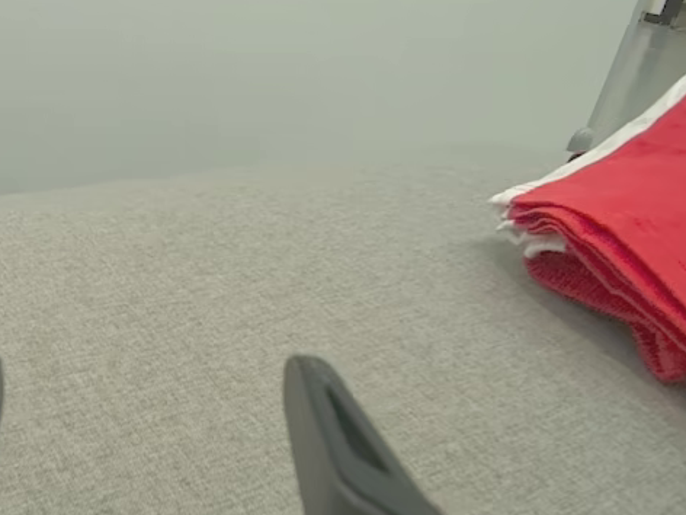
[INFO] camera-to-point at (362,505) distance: 8.2 cm.
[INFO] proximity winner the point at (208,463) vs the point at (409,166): The point at (208,463).
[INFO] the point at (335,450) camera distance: 8.8 cm.
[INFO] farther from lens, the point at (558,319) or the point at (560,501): The point at (558,319).
